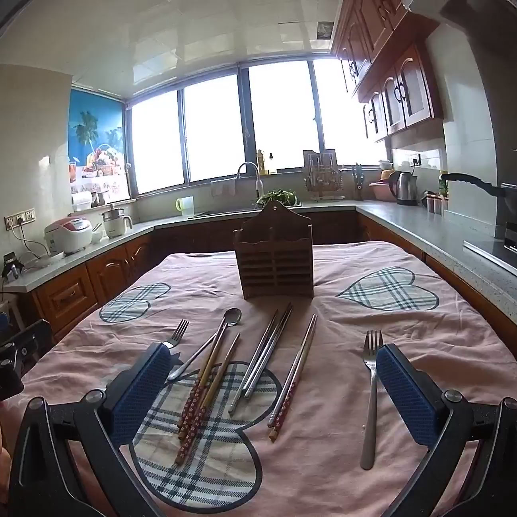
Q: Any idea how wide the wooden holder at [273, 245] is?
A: 14.3 centimetres wide.
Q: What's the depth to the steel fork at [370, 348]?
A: Depth: 29.2 centimetres.
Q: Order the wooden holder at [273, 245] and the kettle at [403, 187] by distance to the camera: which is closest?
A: That's the wooden holder.
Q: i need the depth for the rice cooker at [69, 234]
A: Looks like 100.9 centimetres.
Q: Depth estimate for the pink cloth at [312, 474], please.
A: The depth is 15.2 centimetres.
